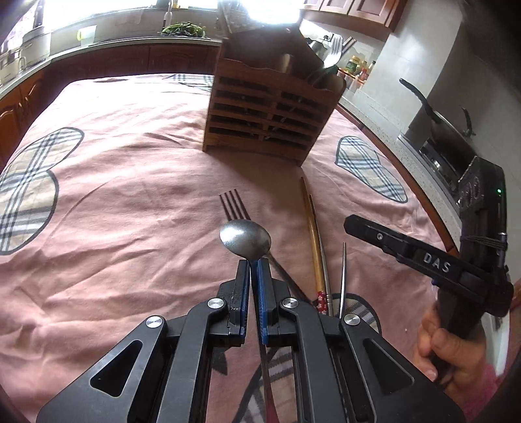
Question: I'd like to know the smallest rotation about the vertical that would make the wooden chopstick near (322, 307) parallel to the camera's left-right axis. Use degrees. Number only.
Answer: 83

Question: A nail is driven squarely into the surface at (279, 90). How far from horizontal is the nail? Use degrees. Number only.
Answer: 1

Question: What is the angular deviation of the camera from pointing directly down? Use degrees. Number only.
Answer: 43

